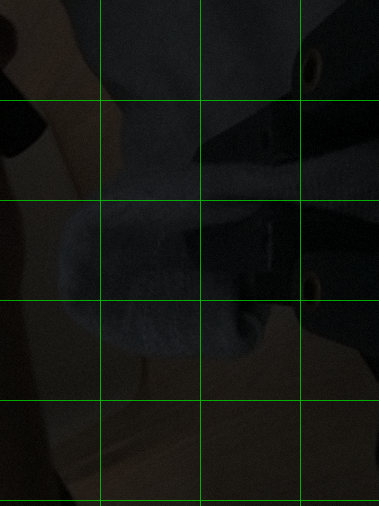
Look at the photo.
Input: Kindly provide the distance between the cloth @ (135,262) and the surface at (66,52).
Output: 12.9 inches.
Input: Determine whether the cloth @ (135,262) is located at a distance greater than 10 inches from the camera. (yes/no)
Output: No.
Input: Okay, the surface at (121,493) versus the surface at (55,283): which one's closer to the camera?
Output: The surface at (55,283).
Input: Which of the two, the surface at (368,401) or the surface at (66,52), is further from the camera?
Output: The surface at (66,52).
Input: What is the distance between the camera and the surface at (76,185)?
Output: 15.7 inches.
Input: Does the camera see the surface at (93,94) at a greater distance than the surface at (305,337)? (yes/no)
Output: Yes.
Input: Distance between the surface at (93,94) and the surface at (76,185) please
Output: 2.7 inches.
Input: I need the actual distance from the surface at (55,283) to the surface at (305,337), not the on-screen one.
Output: 6.2 inches.
